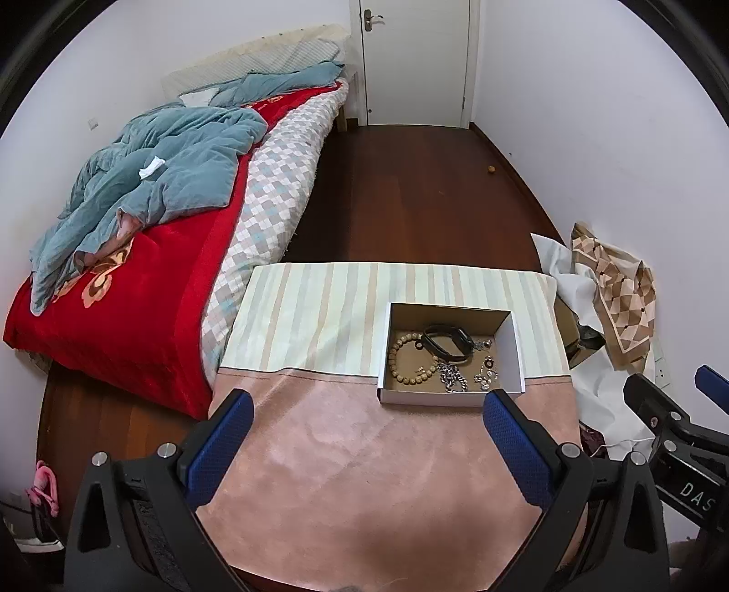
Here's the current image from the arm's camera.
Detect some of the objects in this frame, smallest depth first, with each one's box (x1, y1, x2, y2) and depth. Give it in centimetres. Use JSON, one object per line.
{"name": "silver charm jewelry", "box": [474, 355, 498, 392], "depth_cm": 37.5}
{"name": "wooden bead bracelet", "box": [388, 333, 436, 385], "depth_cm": 37.8}
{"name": "silver charm jewelry", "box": [436, 361, 468, 393], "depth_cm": 37.8}
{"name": "black wristband", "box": [420, 324, 474, 362], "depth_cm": 38.5}
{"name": "bed", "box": [4, 26, 349, 419], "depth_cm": 38.9}
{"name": "white cardboard box", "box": [378, 302, 525, 407], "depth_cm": 39.7}

